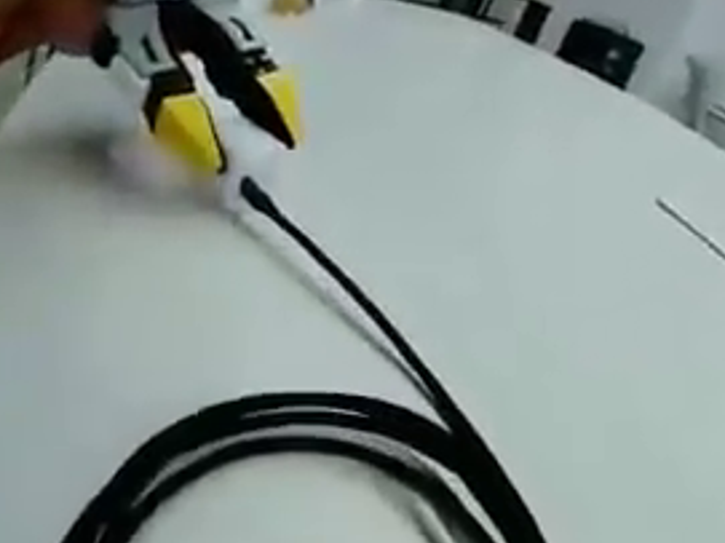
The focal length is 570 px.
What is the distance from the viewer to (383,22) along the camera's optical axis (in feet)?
3.874

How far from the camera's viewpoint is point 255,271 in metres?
0.258

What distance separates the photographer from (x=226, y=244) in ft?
0.898

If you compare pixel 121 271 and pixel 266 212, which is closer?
pixel 121 271

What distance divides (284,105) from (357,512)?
9.14 inches

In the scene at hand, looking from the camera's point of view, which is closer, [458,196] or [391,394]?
[391,394]

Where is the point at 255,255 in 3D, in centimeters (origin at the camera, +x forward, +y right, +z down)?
(26.9, -5.2, -0.9)

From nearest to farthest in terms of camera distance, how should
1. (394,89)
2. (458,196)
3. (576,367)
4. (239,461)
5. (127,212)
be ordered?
(239,461) → (576,367) → (127,212) → (458,196) → (394,89)

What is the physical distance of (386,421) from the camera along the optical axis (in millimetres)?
178

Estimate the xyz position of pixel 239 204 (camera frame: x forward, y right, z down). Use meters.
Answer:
(0.303, -0.068, -0.038)

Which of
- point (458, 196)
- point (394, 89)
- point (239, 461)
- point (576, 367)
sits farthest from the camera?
point (394, 89)

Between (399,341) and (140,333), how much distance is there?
0.105 m

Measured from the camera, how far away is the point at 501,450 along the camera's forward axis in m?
0.186

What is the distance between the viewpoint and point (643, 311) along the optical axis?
0.966 ft

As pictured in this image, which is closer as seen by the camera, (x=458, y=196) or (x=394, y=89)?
(x=458, y=196)

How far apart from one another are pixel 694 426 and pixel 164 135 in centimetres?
29.8

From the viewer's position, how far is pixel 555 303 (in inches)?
11.09

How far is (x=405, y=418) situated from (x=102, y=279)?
15.4 centimetres

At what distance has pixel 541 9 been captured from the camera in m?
3.698

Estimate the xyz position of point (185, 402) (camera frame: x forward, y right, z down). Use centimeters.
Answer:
(18.5, -6.3, 4.0)

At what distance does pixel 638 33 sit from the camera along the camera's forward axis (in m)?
2.790

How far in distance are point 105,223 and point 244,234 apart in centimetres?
7.8

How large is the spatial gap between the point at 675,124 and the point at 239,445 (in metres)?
1.228
